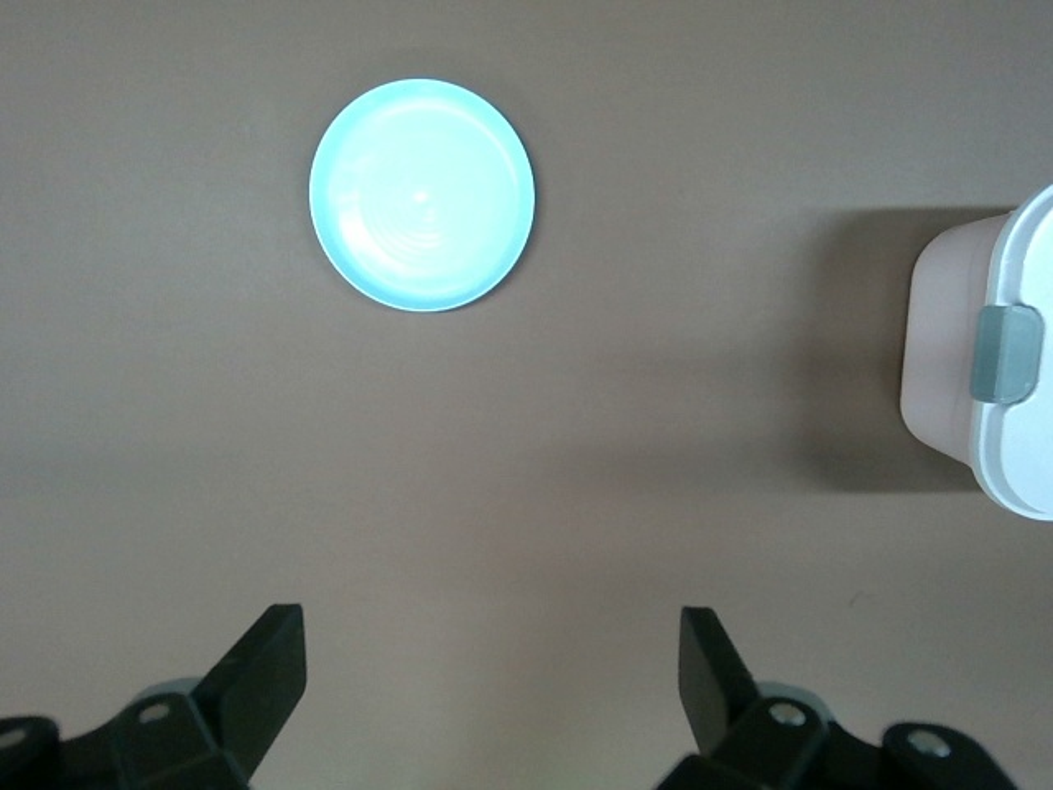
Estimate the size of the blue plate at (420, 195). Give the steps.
True size ≈ 18.6 cm
Edges: (422, 79), (422, 311)
Apparent size = 311 - 79 = 232 px
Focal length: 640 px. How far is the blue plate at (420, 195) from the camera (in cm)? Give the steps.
Depth = focal length * true size / apparent size = 640 * 18.6 / 232 = 51.3 cm
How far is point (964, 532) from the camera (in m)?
0.605
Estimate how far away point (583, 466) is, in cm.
58.5
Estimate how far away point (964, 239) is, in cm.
48.8
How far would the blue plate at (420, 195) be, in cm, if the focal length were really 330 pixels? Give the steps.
Depth = focal length * true size / apparent size = 330 * 18.6 / 232 = 26.5 cm
